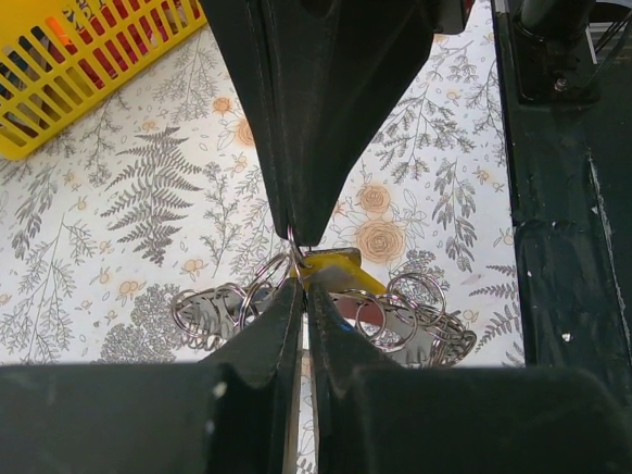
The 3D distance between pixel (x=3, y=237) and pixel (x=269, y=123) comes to 411 mm.
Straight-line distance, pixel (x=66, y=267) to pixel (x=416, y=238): 314 mm.
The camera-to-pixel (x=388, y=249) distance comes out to 355 mm.
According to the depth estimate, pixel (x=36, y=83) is 396 mm from the camera.
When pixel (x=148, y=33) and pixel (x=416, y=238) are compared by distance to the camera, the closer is pixel (x=416, y=238).
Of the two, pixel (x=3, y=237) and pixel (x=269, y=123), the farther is pixel (x=3, y=237).
